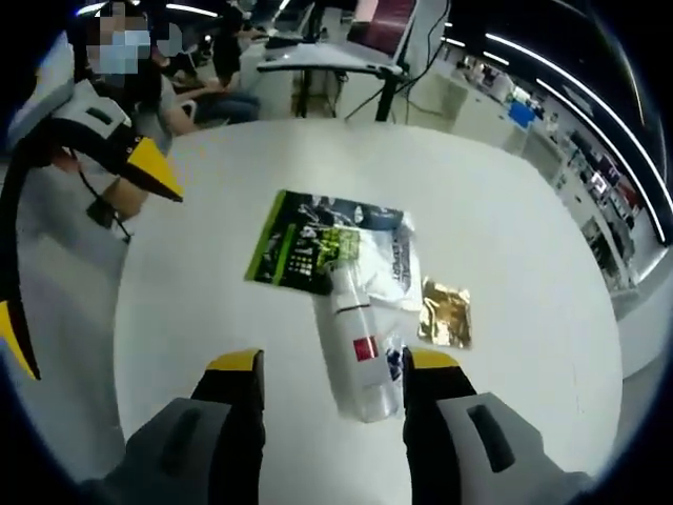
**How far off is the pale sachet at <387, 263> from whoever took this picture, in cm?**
Maybe 21.2 centimeters.

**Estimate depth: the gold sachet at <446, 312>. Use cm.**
Roughly 19.2 centimeters.

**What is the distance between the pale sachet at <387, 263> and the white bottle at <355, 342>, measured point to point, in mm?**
It comes to 96 millimeters.

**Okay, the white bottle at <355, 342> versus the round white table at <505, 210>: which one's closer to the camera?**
The white bottle is closer to the camera.

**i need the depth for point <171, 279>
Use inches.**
Approximately 6.8 inches.

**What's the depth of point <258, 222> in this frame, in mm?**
The camera is 222 millimeters from point <258, 222>.

